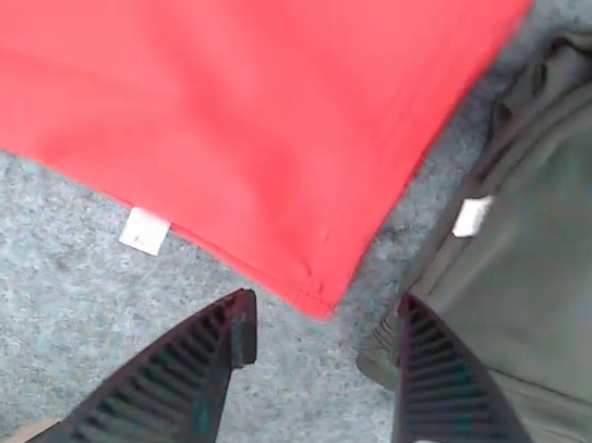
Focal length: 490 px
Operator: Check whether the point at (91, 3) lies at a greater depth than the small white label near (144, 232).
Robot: nope
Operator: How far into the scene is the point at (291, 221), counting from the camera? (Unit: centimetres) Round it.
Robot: 21 centimetres
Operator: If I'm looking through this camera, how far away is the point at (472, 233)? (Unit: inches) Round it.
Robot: 7 inches
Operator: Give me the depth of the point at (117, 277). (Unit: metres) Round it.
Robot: 0.22 metres
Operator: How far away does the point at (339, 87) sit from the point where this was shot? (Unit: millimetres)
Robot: 189 millimetres
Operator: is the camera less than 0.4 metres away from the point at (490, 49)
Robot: yep
